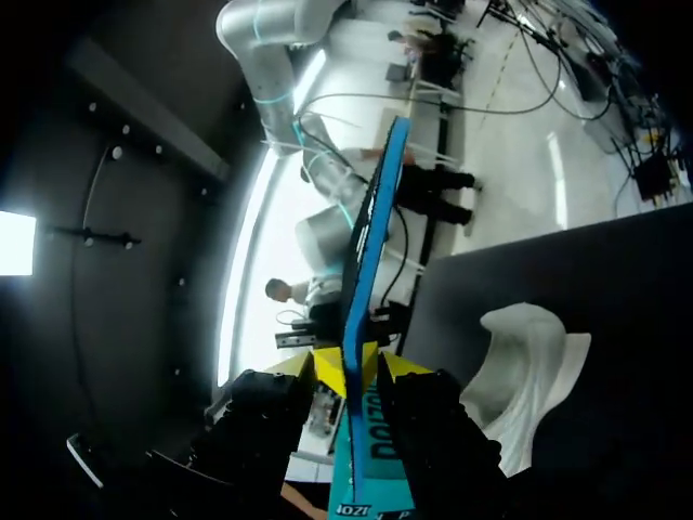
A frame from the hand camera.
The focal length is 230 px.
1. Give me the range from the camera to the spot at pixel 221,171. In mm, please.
I'd say 2621 millimetres.
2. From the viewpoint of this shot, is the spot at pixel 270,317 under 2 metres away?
No.
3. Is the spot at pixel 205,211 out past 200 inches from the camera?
No.
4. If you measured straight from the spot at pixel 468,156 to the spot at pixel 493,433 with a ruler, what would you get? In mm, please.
My estimate is 2866 millimetres.
